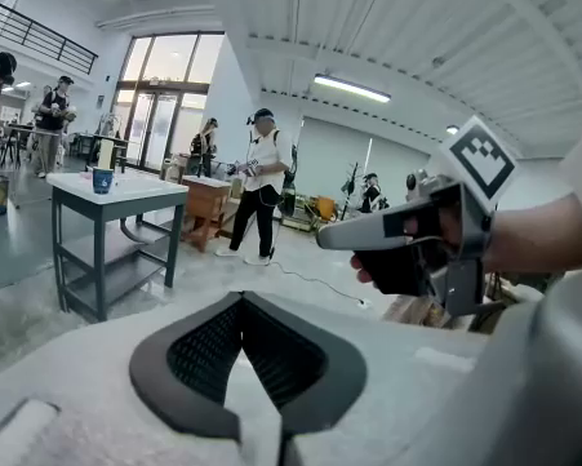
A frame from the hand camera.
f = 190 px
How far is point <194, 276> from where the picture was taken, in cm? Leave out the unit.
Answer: 156.0
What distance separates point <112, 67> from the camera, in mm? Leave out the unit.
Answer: 2944
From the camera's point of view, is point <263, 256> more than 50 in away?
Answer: Yes.
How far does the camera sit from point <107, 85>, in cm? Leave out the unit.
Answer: 308.6
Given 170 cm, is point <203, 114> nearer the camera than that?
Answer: No.
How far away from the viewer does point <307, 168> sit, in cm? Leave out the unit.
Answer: 437.3
